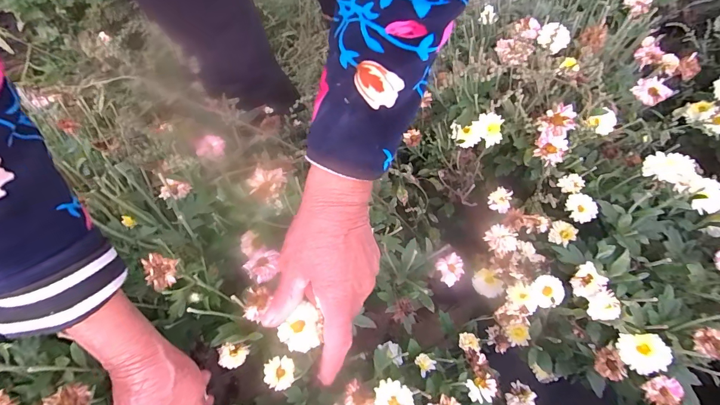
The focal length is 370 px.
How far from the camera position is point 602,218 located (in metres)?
0.424

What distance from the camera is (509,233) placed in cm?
42.9

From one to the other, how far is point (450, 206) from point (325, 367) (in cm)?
37.6

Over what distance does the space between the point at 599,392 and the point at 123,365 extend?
0.460 meters

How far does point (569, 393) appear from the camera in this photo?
1.879 feet

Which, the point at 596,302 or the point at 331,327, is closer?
the point at 331,327

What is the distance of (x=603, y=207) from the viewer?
419 mm

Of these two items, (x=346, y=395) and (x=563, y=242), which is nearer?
(x=346, y=395)

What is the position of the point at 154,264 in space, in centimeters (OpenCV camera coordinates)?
(-16.0, 4.9, 29.0)

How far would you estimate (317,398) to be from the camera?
0.376 meters

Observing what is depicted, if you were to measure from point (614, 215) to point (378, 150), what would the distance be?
0.309 meters

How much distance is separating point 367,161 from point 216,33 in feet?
0.956

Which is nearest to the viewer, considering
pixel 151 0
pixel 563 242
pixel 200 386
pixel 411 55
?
pixel 411 55

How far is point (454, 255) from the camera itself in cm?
41.7

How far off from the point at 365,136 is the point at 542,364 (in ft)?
1.189

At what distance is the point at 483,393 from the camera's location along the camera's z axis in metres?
0.365

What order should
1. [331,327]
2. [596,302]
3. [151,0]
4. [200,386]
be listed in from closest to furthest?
[331,327]
[200,386]
[596,302]
[151,0]

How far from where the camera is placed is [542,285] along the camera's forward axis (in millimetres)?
429

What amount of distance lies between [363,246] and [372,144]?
79 millimetres

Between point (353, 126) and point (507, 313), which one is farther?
point (507, 313)

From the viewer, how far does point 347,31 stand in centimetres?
23.7

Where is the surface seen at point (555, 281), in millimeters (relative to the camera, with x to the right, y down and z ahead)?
(223, 90, 423)

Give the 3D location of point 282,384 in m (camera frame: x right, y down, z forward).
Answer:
(-0.066, 0.155, 0.316)
